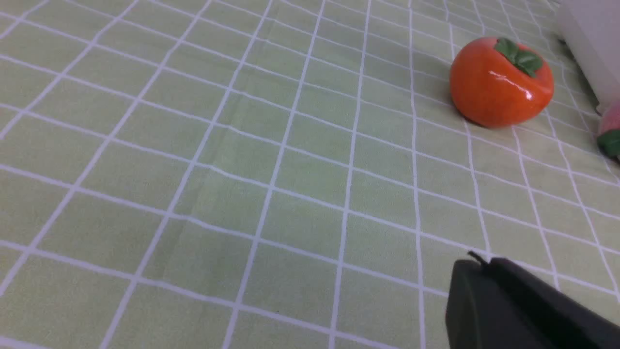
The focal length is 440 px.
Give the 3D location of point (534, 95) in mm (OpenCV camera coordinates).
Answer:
(164, -62, 326)

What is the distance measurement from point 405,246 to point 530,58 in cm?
19.8

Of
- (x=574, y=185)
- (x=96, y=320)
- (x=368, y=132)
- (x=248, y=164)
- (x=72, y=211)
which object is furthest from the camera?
(x=574, y=185)

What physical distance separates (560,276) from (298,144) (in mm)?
180

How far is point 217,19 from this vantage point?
353mm

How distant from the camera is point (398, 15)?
46.9 cm

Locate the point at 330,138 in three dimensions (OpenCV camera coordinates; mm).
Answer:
(12, -28, 293)

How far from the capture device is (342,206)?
253mm

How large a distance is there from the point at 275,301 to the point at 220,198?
0.064 m

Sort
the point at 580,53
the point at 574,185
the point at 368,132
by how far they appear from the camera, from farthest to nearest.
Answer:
1. the point at 580,53
2. the point at 574,185
3. the point at 368,132

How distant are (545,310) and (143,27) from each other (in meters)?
0.312

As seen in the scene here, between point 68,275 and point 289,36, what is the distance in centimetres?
26.1

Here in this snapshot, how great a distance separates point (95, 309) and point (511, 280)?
0.153 meters

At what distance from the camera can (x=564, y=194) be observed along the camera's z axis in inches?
13.04

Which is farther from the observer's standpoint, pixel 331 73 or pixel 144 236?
pixel 331 73

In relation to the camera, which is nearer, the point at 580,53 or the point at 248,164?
the point at 248,164

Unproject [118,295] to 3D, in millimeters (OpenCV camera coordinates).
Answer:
(-80, 47, 180)

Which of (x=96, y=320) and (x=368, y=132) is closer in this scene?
(x=96, y=320)

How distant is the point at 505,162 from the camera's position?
0.337 metres

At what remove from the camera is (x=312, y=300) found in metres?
0.206

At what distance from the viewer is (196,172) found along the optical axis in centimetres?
23.8

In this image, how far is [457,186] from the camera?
29.8 cm

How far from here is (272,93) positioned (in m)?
0.308
